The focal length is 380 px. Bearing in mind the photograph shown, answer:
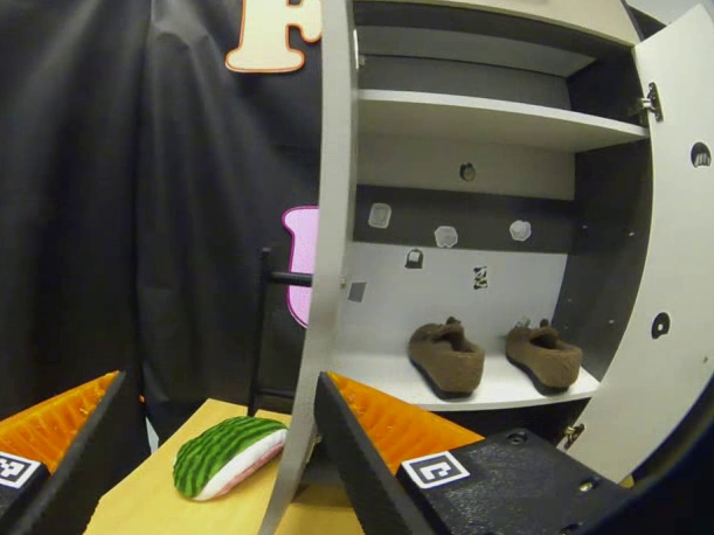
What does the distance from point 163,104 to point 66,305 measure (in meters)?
0.496

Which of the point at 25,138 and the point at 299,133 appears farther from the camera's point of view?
the point at 299,133

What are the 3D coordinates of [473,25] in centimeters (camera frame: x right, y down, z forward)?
(21.1, -37.2, 42.5)

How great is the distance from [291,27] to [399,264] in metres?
0.583

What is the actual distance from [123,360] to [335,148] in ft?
2.406

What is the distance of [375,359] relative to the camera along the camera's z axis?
0.609m

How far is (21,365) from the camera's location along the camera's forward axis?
0.393 m

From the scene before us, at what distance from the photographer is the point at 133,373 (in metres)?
0.696

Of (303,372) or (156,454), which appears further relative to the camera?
(156,454)

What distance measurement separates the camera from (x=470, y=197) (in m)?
0.686

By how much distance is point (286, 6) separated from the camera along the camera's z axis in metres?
0.600

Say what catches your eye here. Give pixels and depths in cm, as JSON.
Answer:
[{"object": "watermelon-slice toy", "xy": [226, 453], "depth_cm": 54.1}]

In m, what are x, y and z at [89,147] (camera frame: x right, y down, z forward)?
(-0.453, -0.232, 0.491)

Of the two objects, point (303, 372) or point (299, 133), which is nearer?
point (303, 372)

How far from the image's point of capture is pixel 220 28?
1.993 feet

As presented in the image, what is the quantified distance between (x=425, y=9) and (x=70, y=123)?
59.9 cm

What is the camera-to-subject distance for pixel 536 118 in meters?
0.434

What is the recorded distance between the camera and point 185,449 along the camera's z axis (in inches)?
21.99
